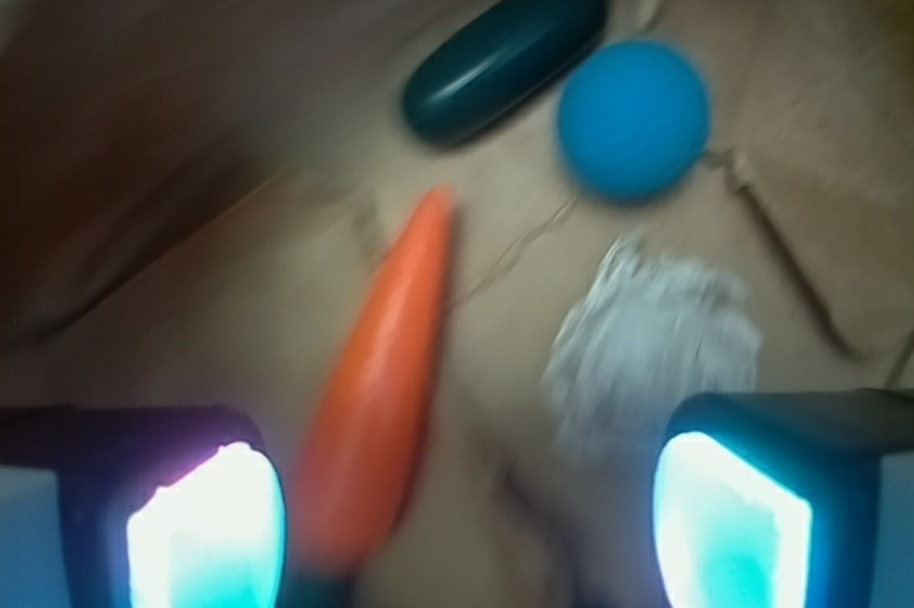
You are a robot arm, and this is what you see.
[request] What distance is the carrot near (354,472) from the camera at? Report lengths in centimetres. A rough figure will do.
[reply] 13 cm
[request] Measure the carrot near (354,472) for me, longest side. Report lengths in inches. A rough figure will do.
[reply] 4 in
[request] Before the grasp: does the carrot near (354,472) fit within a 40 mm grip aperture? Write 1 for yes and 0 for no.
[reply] 1
